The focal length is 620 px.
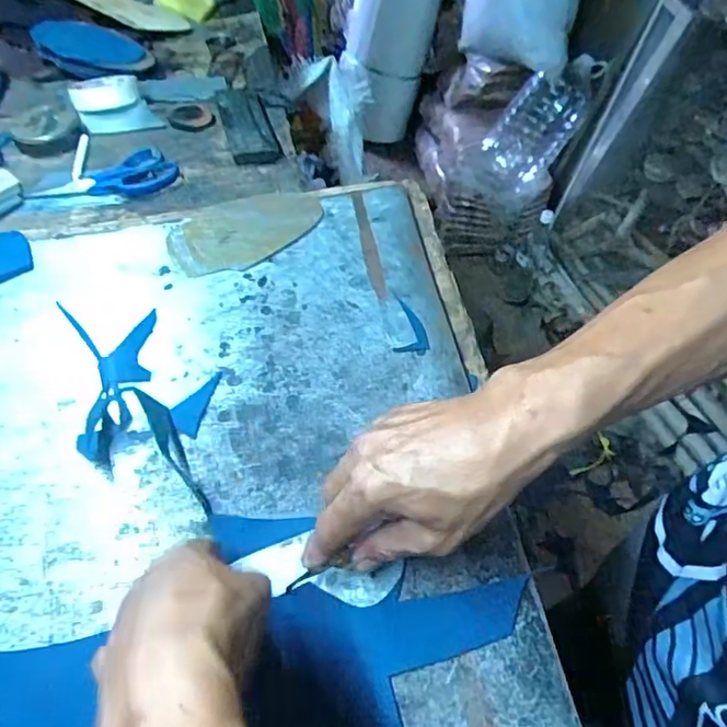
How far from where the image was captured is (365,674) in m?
0.35

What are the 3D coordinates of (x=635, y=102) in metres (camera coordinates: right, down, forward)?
(0.740, -0.710, 1.673)

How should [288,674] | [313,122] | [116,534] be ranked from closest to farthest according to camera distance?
[288,674] < [116,534] < [313,122]

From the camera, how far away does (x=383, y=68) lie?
216.3 centimetres

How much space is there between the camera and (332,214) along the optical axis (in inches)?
23.13

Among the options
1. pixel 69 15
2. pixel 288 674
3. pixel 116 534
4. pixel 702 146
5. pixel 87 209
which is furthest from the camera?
pixel 702 146

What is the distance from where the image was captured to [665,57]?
1.58 m

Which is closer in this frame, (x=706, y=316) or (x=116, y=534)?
(x=706, y=316)

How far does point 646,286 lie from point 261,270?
33.3 cm

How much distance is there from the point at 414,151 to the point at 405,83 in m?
0.24

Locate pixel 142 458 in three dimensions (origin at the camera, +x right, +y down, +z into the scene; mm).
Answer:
(-157, 67, 438)

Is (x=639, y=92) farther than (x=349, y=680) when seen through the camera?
Yes

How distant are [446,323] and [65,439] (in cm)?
30.7

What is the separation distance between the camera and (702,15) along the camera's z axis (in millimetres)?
1510

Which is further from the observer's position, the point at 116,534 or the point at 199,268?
the point at 199,268

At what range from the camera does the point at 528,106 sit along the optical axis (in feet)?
5.56

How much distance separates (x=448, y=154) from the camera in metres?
2.00

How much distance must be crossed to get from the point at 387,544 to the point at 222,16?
95.4cm

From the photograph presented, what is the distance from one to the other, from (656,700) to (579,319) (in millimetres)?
1433

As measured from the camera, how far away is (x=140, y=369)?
0.48 meters

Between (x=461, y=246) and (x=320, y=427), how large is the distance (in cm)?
152.0

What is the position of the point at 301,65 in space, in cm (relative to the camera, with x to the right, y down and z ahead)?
(-11.1, -53.5, 110.3)

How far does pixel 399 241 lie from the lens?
569mm
